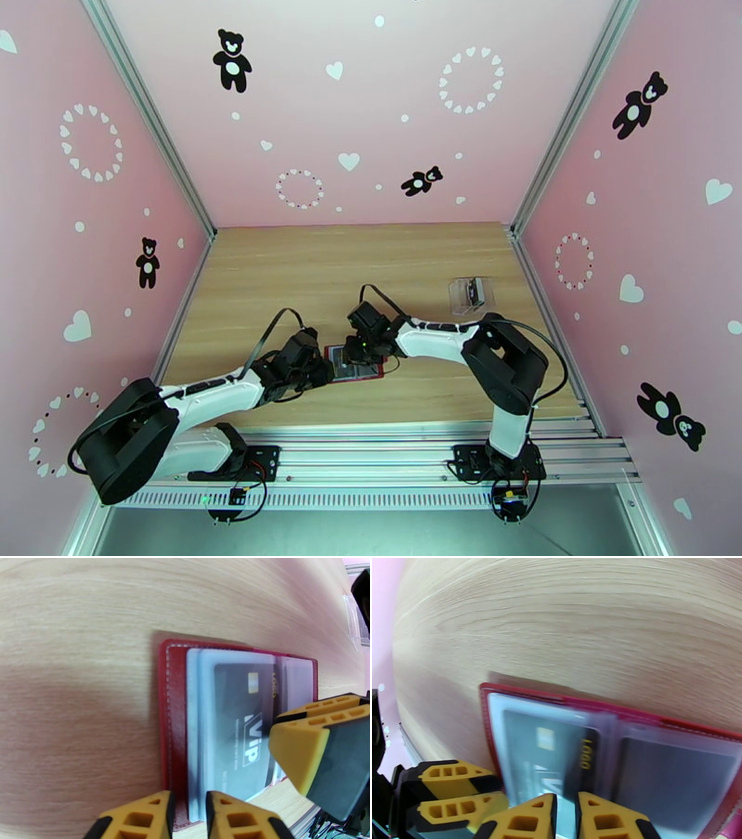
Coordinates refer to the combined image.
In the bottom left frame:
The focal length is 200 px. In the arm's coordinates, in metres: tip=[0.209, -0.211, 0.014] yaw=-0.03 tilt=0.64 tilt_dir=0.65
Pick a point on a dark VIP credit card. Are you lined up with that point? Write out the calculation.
Dark VIP credit card: pixel (240, 728)
Spot straight below the gripper: (189, 796)
Offset right in the image ≈ 0.028 m
Offset up in the image ≈ 0.034 m
Image right, in the arm's axes = (cos(yaw), sin(yaw)) = (cos(-0.03), sin(-0.03)) = (1.000, -0.030)
Image up, in the arm's axes = (-sin(yaw), cos(yaw)) = (0.030, 1.000)
Move = offset right × image right + offset up × image up = 0.028 × (1.000, -0.030) + 0.034 × (0.030, 1.000) = (0.029, 0.033) m
Goal = tip + move = (0.209, -0.211) + (0.029, 0.033) = (0.238, -0.178) m
Distance to move = √(0.029² + 0.033²) = 0.044 m
Lined up (within 0.02 m)? 0.044 ≥ 0.02, so no
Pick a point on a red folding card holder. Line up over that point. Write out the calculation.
Red folding card holder: pixel (169, 711)
Spot straight below the gripper: (189, 796)
Offset right in the image ≈ -0.010 m
Offset up in the image ≈ 0.045 m
Image right, in the arm's axes = (cos(yaw), sin(yaw)) = (cos(-0.03), sin(-0.03)) = (1.000, -0.030)
Image up, in the arm's axes = (-sin(yaw), cos(yaw)) = (0.030, 1.000)
Move = offset right × image right + offset up × image up = -0.010 × (1.000, -0.030) + 0.045 × (0.030, 1.000) = (-0.009, 0.045) m
Goal = tip + move = (0.209, -0.211) + (-0.009, 0.045) = (0.200, -0.166) m
Distance to move = √((-0.009)² + 0.045²) = 0.046 m
Lined up before moving (within 0.02 m)? 0.046 ≥ 0.02, so no
